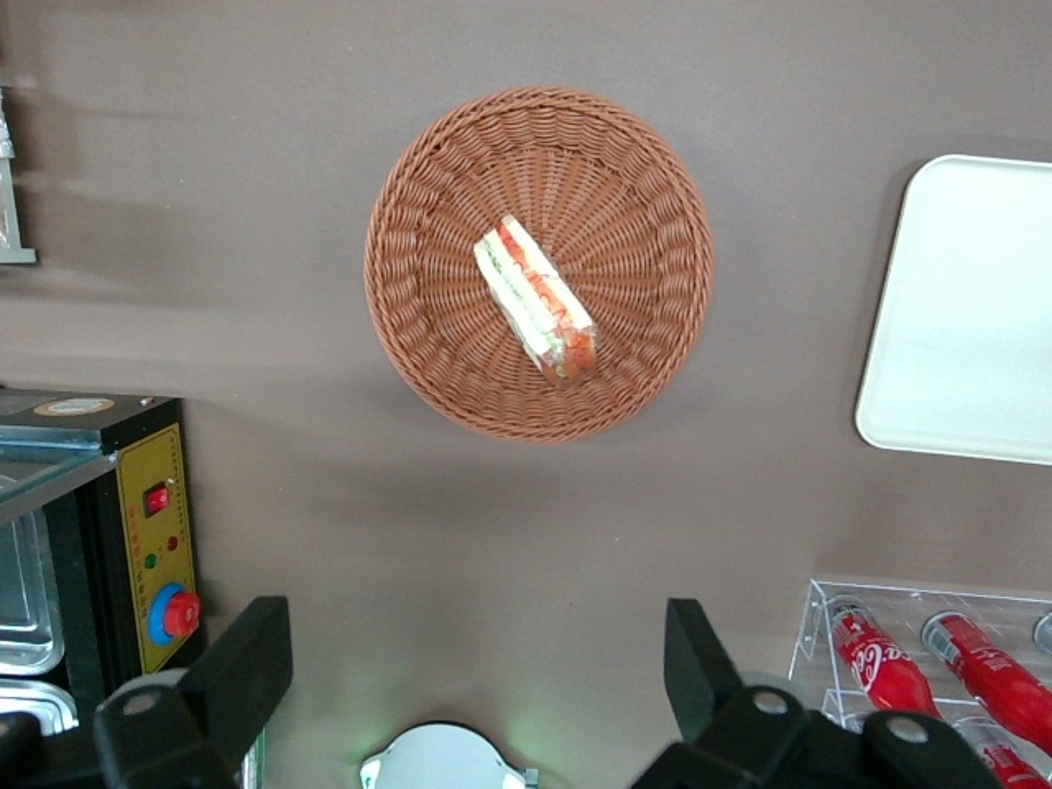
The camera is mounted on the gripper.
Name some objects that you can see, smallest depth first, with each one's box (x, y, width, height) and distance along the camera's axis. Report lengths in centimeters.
1. wrapped sandwich: [473, 215, 125, 171], 47.1 cm
2. red soda bottle: [922, 611, 130, 143], 54.8 cm
3. red soda bottle: [827, 595, 112, 122], 55.3 cm
4. round wicker basket: [365, 87, 347, 355], 56.1 cm
5. white tray: [856, 155, 196, 309], 58.9 cm
6. clear plastic bin: [789, 580, 263, 196], 68.1 cm

